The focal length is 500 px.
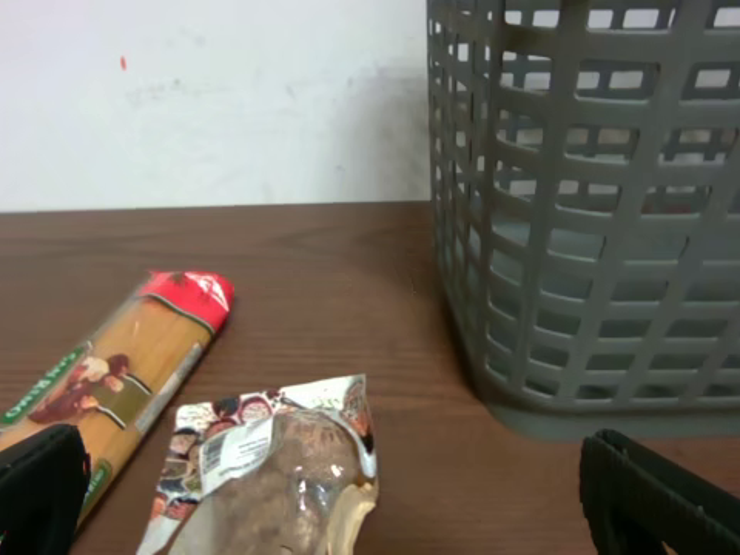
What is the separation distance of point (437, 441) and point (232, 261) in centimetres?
28.4

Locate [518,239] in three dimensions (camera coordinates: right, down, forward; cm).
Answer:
(6.9, -1.8, 24.0)

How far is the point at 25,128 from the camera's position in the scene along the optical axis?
53.9 centimetres

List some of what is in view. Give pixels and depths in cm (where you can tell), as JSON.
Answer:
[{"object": "clear brown snack pouch", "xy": [279, 478]}, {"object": "orange spaghetti packet", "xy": [110, 387], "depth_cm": 28.8}]

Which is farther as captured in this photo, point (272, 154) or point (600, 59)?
point (272, 154)

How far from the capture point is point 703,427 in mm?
312

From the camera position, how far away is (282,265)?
49.0cm

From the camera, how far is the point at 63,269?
0.477m

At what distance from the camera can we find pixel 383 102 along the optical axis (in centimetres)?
56.6

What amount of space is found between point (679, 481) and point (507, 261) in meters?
0.180

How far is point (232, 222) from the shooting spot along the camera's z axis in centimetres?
57.5

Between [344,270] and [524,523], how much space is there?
0.280 metres

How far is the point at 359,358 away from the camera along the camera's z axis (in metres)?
0.376

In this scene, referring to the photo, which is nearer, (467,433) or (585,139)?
(585,139)

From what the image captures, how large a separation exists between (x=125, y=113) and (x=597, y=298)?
0.524 m

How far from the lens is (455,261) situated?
0.333 metres

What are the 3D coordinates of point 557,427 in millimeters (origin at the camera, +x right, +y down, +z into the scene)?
(111, 89, 304)

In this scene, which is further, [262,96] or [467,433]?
[262,96]
